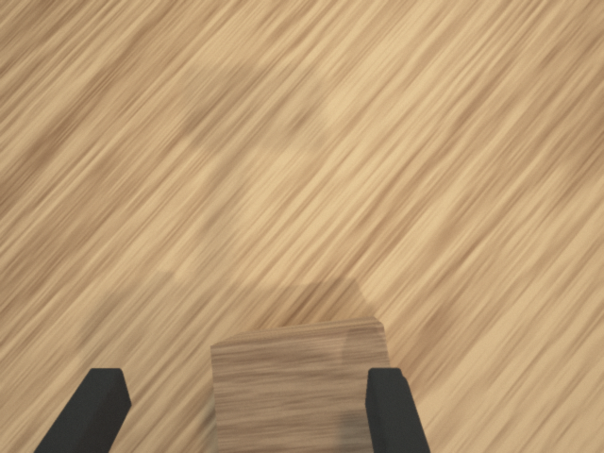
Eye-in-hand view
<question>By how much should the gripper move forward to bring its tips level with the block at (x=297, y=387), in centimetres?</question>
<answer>1.4</answer>
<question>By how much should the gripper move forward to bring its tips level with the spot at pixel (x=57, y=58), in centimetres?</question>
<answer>14.9</answer>
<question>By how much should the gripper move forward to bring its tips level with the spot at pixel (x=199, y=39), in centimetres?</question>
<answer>14.5</answer>
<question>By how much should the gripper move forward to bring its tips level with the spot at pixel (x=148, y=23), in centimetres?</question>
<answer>15.5</answer>
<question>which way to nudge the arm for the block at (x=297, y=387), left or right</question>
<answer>right</answer>
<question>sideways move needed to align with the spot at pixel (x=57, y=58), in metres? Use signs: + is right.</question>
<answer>-0.122</answer>
